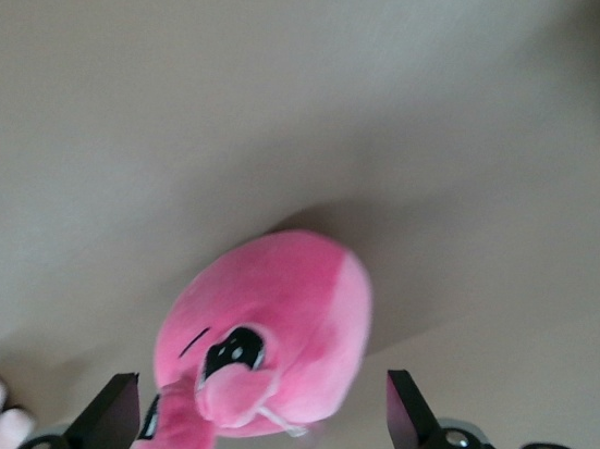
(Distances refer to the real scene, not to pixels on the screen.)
How distant is the spot at (95, 63) from the spot at (81, 157)? Use a full sentence.
The Euclidean distance from the spot at (81, 157) to the spot at (95, 63) measures 9 cm.
How distant is the spot at (298, 95) from the spot at (347, 446)? Use a full sentence.
The Euclidean distance from the spot at (347, 446) to the spot at (298, 95) measures 36 cm.
How distant is the spot at (24, 263) from the spot at (36, 120)? Use a full sentence.
The Euclidean distance from the spot at (36, 120) to the spot at (24, 263) measures 16 cm.
farther from camera: the spot at (347, 446) than the spot at (95, 63)? (Y/N)
Y
The spot at (24, 263) is how far from the camera? Use a full sentence.
The spot at (24, 263) sits 43 cm from the camera.
Would you say the spot at (298, 95) sits under 10 cm away from the camera? (Y/N)
N
